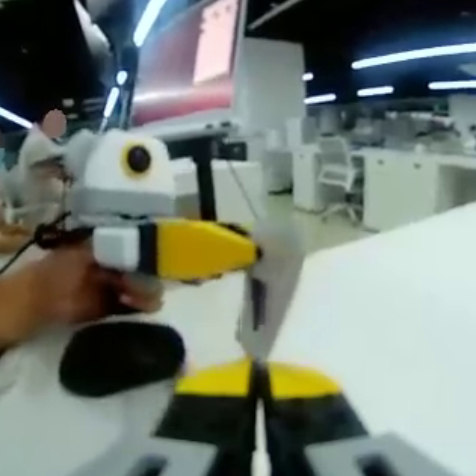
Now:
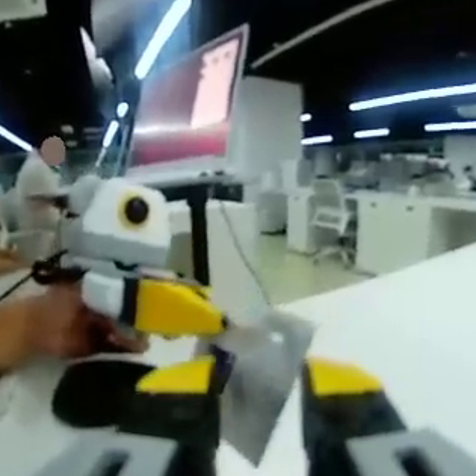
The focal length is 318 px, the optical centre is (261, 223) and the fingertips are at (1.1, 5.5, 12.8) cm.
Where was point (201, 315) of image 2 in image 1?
[232, 247]
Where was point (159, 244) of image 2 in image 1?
[166, 192]
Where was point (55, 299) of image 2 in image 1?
[61, 262]
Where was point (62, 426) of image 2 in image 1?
[72, 396]
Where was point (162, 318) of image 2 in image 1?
[186, 259]
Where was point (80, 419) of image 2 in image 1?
[91, 387]
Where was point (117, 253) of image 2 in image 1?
[123, 206]
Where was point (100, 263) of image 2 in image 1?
[107, 219]
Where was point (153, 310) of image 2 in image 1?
[175, 252]
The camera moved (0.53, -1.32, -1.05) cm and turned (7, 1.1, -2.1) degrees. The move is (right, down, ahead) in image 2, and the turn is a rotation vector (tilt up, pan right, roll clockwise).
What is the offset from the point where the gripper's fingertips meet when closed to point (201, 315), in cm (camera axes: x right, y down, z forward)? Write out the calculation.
In image 1: (232, 247)
Lens distortion: too large to triangulate
Depth ≈ 14.8 cm
Right of the camera ≈ -2.9 cm
Down from the camera ≈ 4.4 cm
From the fingertips = (right, down, depth) − fingertips = (-2.9, 4.4, 14.8) − (1.1, 5.5, 12.8) = (-4.0, -1.1, 2.0) cm
Would the fingertips close on that exact spot? no
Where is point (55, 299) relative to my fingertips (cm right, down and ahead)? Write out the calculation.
In image 1: (61, 262)
Lens distortion: too large to triangulate
Depth ≈ 22.9 cm
Right of the camera ≈ -18.1 cm
Down from the camera ≈ 6.7 cm
From the fingertips = (right, down, depth) − fingertips = (-18.1, 6.7, 22.9) − (1.1, 5.5, 12.8) = (-19.2, 1.2, 10.1) cm
Would the fingertips close on that exact spot? no
